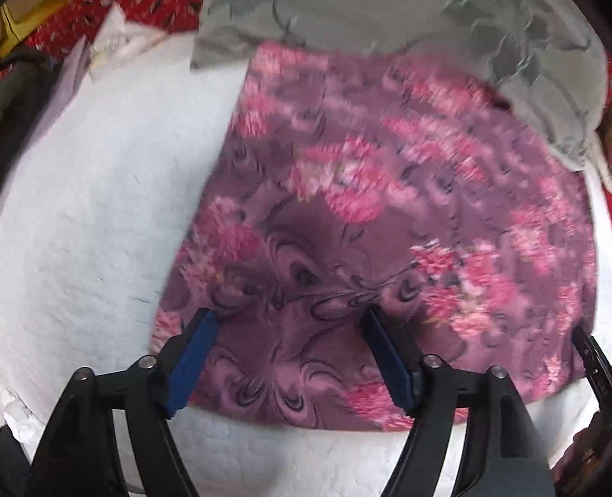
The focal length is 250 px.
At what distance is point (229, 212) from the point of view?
132 millimetres

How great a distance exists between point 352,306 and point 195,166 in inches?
5.61

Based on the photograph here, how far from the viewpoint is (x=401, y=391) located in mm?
70

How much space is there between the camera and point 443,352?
107 mm

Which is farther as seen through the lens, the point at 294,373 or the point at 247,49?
the point at 247,49

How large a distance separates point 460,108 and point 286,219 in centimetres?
19.5

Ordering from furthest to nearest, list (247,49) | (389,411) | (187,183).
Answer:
(247,49) → (187,183) → (389,411)

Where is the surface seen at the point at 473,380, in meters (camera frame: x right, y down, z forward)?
(0.060, 0.046, 0.064)

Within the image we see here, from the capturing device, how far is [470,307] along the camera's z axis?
112 mm

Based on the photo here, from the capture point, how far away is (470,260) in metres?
0.12

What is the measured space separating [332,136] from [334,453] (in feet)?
0.64

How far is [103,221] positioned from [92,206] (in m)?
0.03

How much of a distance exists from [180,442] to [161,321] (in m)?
0.09

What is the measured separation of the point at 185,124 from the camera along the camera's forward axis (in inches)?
6.95

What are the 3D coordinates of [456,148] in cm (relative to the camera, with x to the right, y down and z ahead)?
(11.5, -7.4, 15.2)

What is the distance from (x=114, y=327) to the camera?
0.12m

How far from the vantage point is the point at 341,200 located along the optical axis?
0.418 ft

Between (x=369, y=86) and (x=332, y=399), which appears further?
(x=369, y=86)

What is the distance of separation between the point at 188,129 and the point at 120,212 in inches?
3.44

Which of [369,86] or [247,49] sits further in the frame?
[247,49]

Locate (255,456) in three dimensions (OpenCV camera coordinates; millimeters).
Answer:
(-28, 127, 111)

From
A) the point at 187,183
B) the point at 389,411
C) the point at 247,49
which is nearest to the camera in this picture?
the point at 389,411

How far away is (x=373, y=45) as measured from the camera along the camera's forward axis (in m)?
0.18
